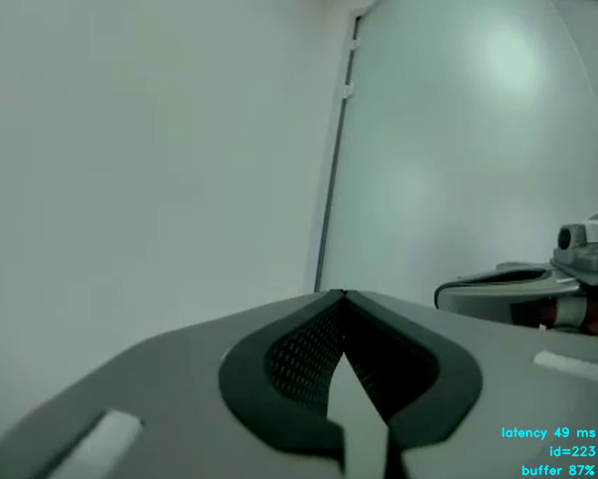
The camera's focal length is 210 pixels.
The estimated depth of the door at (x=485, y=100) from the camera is 50.8 cm.
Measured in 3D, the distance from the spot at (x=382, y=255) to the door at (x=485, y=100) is 73.9 cm.
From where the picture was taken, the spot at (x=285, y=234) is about 90.7 cm away.
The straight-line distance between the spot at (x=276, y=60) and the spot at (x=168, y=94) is 52.6 cm.
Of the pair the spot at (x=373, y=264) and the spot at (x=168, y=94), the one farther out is the spot at (x=373, y=264).
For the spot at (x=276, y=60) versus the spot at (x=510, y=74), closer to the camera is the spot at (x=510, y=74).
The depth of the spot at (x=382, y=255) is 77.1 cm.
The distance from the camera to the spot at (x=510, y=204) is 50.3 cm.
